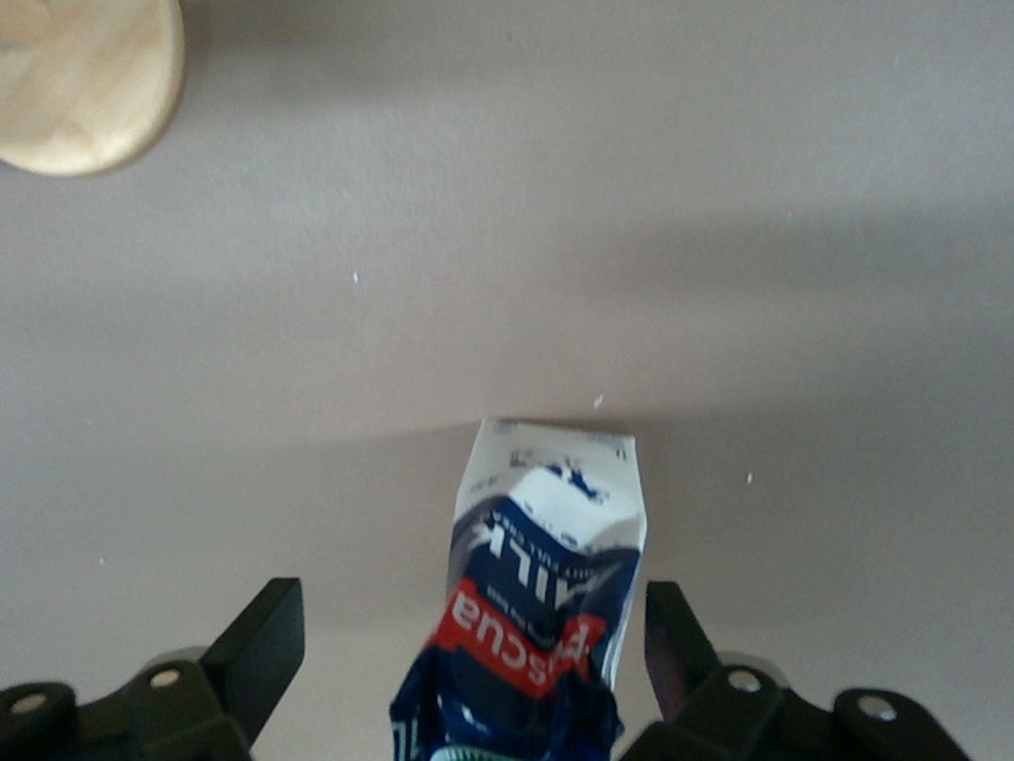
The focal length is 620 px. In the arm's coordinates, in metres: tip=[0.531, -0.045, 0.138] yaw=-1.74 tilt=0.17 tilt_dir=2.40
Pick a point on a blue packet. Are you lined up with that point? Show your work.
Blue packet: at (512, 677)
Spot straight below the gripper: (473, 619)
Error right in the picture ≈ 0.013 m
Error up in the picture ≈ 0.001 m
Picture right, in the arm's axes = (cos(yaw), sin(yaw)) = (cos(-1.74), sin(-1.74)) = (-0.168, -0.986)
Picture up, in the arm's axes = (-sin(yaw), cos(yaw)) = (0.986, -0.168)
Move = error right × picture right + error up × picture up = 0.013 × (-0.168, -0.986) + 0.001 × (0.986, -0.168) = (-0.001, -0.013) m
Goal = tip + move = (0.531, -0.045) + (-0.001, -0.013) = (0.530, -0.058) m
Length of the move = √((-0.001)² + (-0.013)²) = 0.013 m
Lined up (within 0.02 m)? 0.013 < 0.02, so yes
